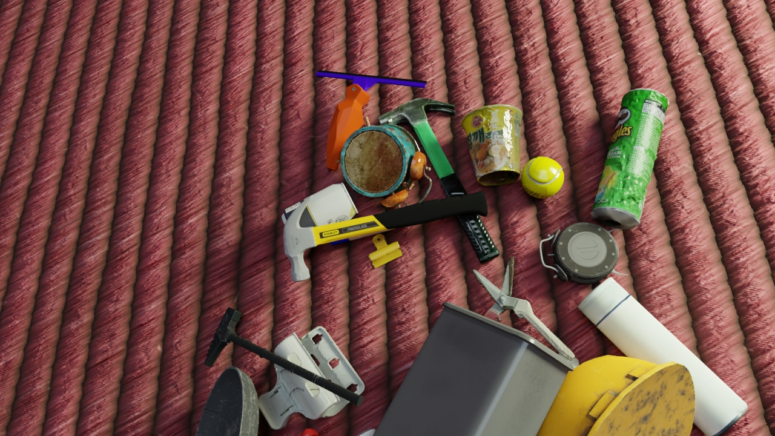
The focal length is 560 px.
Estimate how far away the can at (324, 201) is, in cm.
91.6
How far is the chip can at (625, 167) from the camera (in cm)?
86.5
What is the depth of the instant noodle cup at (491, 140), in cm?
89.9
